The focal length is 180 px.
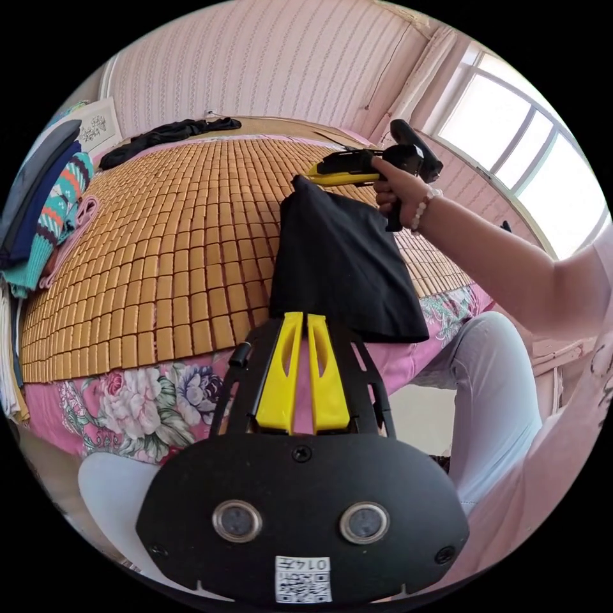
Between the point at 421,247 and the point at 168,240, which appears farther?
the point at 421,247

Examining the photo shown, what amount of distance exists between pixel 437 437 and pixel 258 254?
1387 millimetres

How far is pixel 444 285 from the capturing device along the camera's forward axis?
358 mm

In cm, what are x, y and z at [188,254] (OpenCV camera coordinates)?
(-18.0, -8.7, 22.6)

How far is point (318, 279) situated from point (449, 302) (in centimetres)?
33.8

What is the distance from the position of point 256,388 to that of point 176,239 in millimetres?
290

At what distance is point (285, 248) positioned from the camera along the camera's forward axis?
0.772 feet

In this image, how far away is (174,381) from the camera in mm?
157

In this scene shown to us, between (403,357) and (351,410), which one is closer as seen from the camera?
(351,410)

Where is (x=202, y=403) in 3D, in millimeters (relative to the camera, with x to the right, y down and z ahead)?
(-113, 97, 158)

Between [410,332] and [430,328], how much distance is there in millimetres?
90

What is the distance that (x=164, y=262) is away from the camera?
207 mm

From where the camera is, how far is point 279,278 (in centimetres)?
21.7

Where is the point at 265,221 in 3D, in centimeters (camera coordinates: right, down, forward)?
(-7.7, -16.2, 29.3)

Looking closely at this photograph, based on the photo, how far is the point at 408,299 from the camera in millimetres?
267

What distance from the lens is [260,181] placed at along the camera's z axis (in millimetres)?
364

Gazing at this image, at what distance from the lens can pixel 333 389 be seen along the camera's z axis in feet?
0.237

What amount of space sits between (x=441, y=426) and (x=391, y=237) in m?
1.260

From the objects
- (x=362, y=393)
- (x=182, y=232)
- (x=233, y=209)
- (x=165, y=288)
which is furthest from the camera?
(x=233, y=209)

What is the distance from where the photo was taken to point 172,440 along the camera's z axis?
0.128 metres

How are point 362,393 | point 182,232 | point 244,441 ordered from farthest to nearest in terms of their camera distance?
point 182,232 > point 362,393 > point 244,441

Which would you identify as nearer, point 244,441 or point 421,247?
point 244,441

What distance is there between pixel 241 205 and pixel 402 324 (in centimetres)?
36.1
